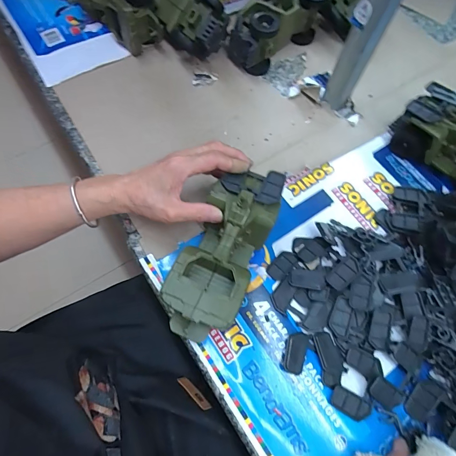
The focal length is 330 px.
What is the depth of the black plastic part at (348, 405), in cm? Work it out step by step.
Edge pixels: (331, 393), (370, 414)
Real size ≈ 4.7 cm
Size in the image = sqrt((370 - 331)^2 + (414 - 393)^2) = 44 px
Distance from the camera = focal length * real size / size in the image = 330 * 4.7 / 44 = 35.2 cm
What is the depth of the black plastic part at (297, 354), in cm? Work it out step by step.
Edge pixels: (302, 332), (289, 373)
Real size ≈ 4.6 cm
Size in the image = sqrt((302 - 289)^2 + (373 - 332)^2) = 43 px
Distance from the camera = focal length * real size / size in the image = 330 * 4.6 / 43 = 35.3 cm
